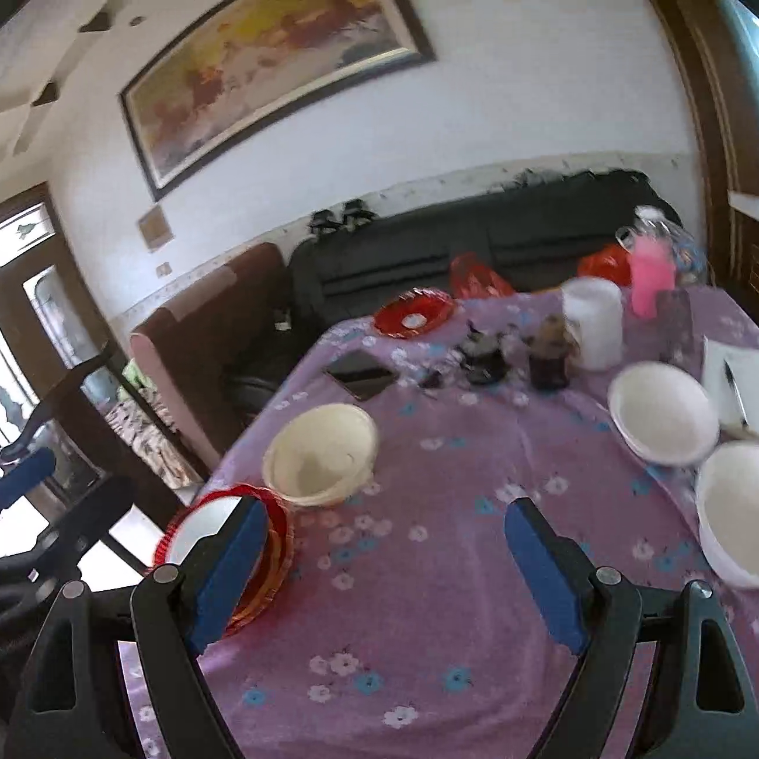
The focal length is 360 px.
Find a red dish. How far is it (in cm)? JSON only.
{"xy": [421, 309], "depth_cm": 72.9}
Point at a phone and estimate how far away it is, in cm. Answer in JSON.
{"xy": [359, 372], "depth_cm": 61.7}
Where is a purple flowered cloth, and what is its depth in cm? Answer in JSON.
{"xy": [405, 639], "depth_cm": 25.4}
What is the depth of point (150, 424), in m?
1.692
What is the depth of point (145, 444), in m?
1.575
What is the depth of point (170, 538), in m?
0.367
